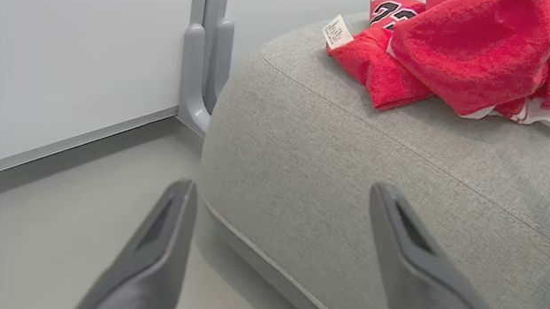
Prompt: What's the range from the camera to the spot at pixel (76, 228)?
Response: The spot at pixel (76, 228) sits about 24.7 in away.

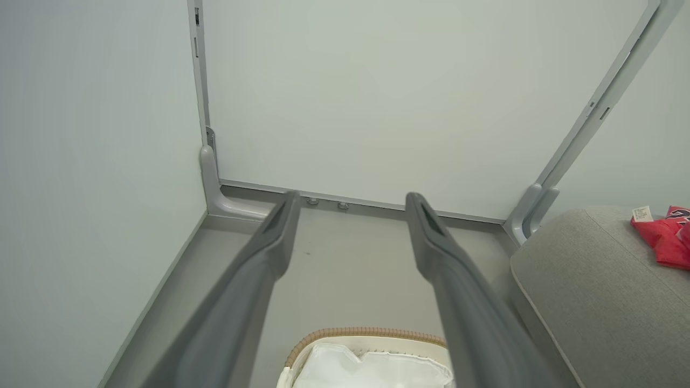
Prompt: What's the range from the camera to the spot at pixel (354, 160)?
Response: The spot at pixel (354, 160) sits about 28.8 in away.

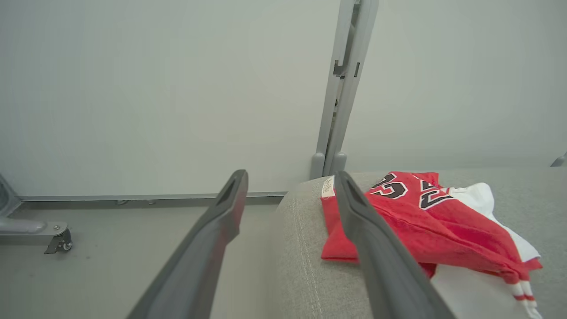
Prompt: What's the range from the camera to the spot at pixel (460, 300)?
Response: The spot at pixel (460, 300) sits about 7.3 in away.

